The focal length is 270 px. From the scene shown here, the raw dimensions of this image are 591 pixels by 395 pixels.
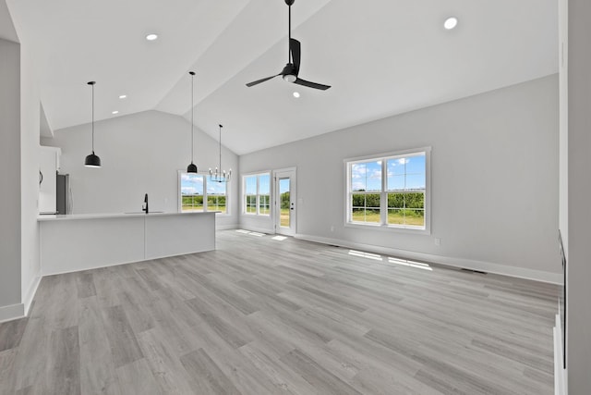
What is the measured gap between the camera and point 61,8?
2.45m

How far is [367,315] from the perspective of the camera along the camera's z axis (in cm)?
274

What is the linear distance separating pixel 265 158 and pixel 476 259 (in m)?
6.59

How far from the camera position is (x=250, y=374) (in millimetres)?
1847

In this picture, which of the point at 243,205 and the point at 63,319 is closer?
the point at 63,319

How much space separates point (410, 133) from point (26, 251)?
6047 millimetres

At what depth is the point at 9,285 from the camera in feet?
8.84

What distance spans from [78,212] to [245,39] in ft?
20.9

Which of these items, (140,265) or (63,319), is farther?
(140,265)

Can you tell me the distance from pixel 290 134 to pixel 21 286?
244 inches

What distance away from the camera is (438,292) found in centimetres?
340

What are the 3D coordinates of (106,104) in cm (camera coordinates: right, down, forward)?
(-407, -201, 581)

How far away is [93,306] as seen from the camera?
2.98 meters

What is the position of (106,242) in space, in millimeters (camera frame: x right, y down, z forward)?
(-3326, 797, 4746)

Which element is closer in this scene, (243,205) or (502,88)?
(502,88)

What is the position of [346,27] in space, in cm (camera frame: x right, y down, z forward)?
(72, -239, 378)

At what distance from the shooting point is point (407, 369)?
1.91 m

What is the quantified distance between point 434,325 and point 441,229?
2.73m

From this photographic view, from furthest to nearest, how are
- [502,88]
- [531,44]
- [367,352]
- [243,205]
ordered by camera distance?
[243,205], [502,88], [531,44], [367,352]

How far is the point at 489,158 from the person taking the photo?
4316 mm

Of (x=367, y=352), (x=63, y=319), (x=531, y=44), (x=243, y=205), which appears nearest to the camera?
(x=367, y=352)

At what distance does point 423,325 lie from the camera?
8.39ft

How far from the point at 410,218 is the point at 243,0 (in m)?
4.55
